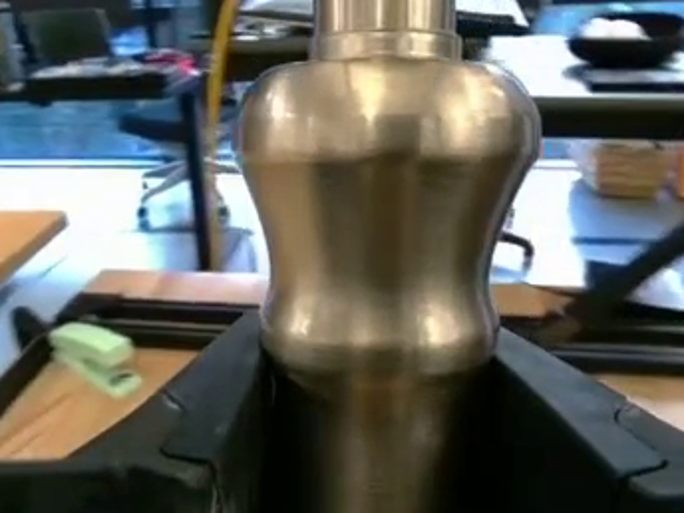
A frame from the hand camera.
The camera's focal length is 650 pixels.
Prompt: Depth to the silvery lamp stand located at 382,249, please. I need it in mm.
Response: I'd estimate 78 mm.

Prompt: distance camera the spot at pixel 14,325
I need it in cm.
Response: Roughly 72.9 cm from the viewpoint.

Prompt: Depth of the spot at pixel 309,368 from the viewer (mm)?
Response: It's about 81 mm away.

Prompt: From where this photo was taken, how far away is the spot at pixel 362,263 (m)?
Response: 0.079 m from the camera.

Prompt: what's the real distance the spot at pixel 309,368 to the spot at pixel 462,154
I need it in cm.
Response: Somewhere around 3.2 cm.

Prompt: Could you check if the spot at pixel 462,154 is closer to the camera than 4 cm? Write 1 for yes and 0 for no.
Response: 0

